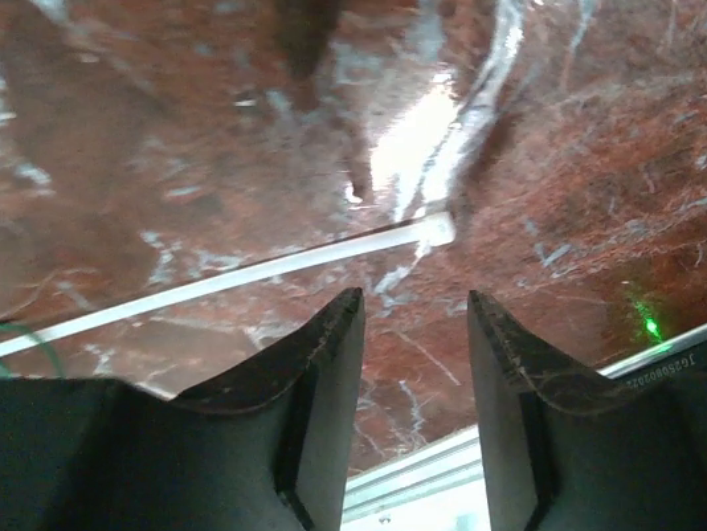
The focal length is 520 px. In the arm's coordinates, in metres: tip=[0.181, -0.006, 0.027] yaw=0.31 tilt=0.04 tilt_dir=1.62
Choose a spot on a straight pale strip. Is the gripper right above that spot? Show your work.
Straight pale strip: pixel (434, 229)
Spot straight below the gripper: (400, 241)
Error right in the image ≈ 0.011 m
Error up in the image ≈ 0.005 m
Image right, in the arm's axes = (cos(yaw), sin(yaw)) = (cos(0.31), sin(0.31)) = (0.952, 0.305)
Image up, in the arm's axes = (-sin(yaw), cos(yaw)) = (-0.305, 0.952)
Move = error right * image right + error up * image up = 0.011 * (0.952, 0.305) + 0.005 * (-0.305, 0.952) = (0.009, 0.008) m
Goal = tip + move = (0.181, -0.006) + (0.009, 0.008) = (0.190, 0.002) m
Distance to move = sqrt(0.009^2 + 0.008^2) = 0.012 m
Lined up (within 0.02 m)? 0.012 < 0.02, so yes
